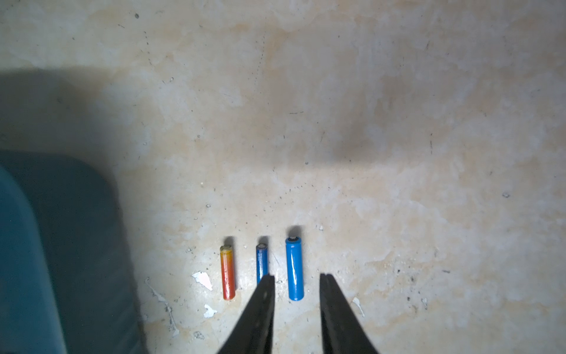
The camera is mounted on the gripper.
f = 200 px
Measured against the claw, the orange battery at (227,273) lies left.
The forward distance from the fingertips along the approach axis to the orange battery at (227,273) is 5.2 centimetres.
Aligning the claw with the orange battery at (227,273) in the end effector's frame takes 5.2 centimetres to the left and 5.8 centimetres down.
